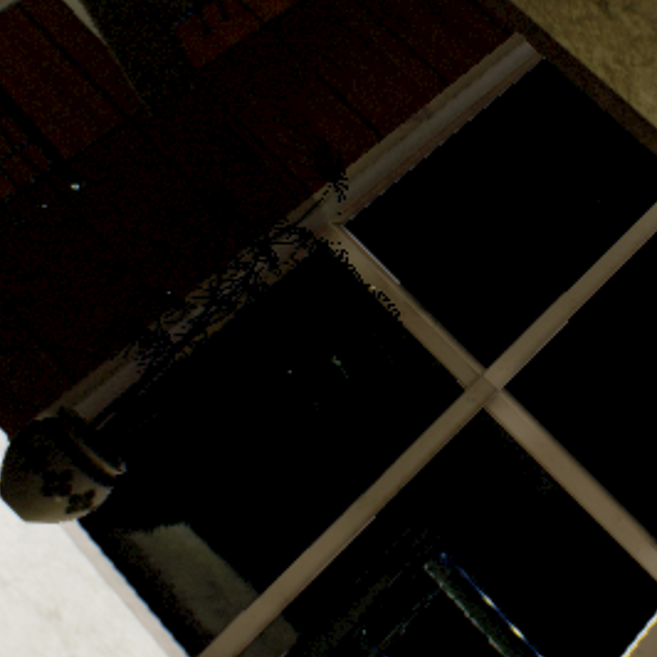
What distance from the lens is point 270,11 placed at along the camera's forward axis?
14.8ft

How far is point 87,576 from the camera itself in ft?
11.4

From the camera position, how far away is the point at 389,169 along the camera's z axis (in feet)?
14.2

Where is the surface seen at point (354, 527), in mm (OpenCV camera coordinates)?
(167, 903, 3874)

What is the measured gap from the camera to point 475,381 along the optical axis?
3983mm

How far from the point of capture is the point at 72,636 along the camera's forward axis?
292cm

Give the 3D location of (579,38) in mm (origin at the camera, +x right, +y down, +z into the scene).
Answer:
(1330, -1545, 3878)

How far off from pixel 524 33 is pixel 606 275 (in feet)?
4.89

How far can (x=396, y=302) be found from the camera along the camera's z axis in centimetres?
417

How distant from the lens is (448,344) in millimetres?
4082

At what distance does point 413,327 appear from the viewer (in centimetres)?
413

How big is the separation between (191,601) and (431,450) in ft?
4.07

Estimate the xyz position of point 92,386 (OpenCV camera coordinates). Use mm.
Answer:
(-1020, 234, 4035)

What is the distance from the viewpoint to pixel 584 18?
12.2 ft
